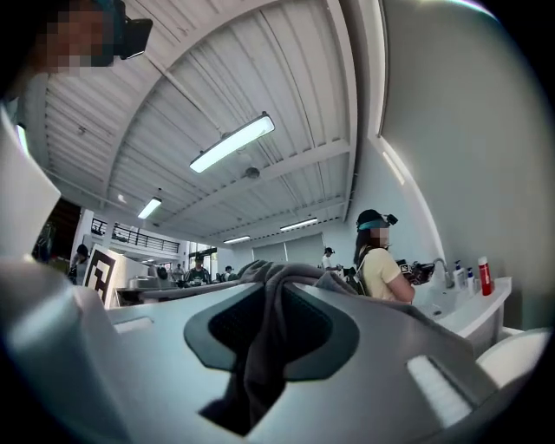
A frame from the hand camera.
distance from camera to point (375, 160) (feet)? 4.8
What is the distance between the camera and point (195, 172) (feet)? 6.5
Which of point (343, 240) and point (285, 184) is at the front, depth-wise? point (285, 184)
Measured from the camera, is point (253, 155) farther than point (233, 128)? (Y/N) Y
